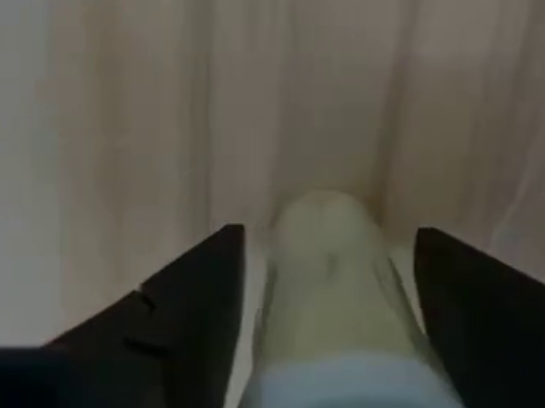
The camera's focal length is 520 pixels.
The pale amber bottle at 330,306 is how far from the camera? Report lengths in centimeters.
7.3cm
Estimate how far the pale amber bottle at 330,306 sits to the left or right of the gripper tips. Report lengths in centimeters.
0.5cm to the left
